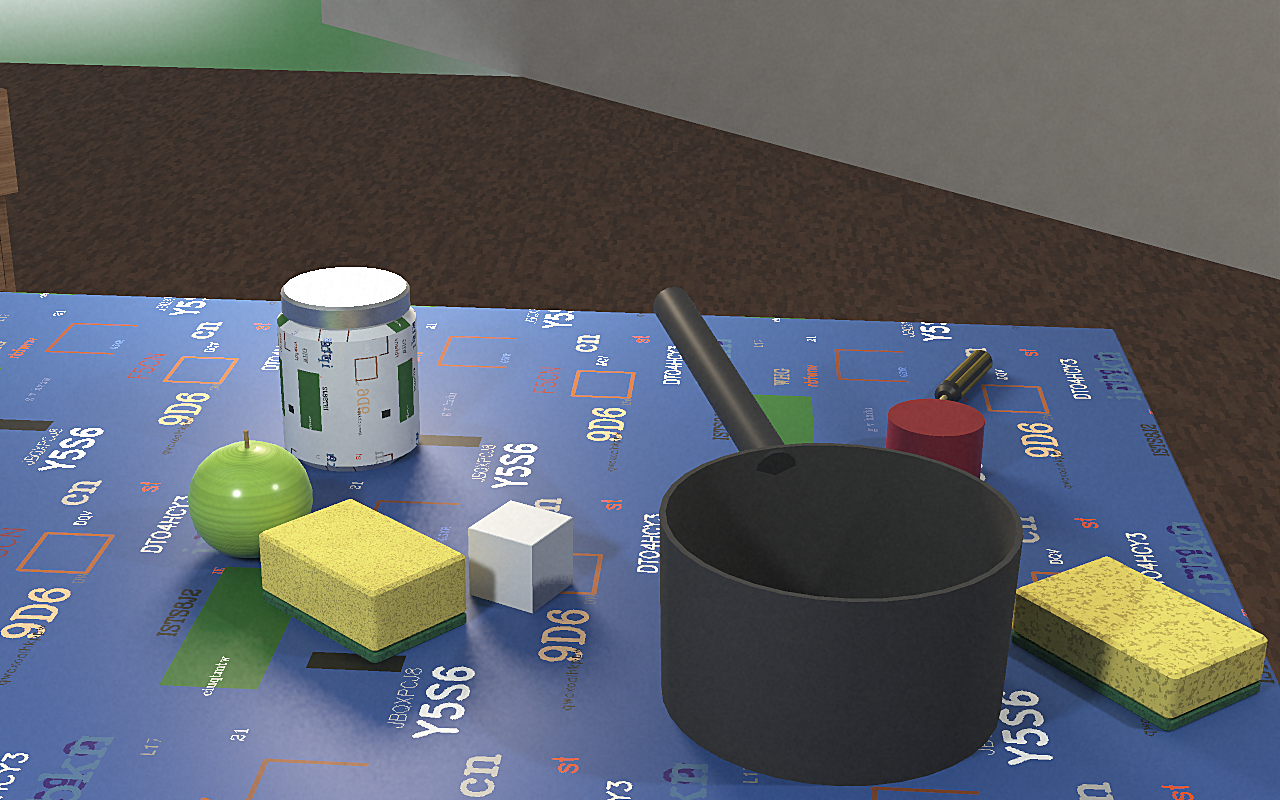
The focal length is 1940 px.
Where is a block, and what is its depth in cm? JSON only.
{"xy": [520, 556], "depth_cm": 100.9}
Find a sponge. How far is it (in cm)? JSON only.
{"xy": [1138, 642], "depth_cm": 93.5}
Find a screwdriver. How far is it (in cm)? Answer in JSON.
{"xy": [964, 376], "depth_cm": 129.4}
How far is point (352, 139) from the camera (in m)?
4.86
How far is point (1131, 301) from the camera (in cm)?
380.8
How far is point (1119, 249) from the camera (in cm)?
411.3
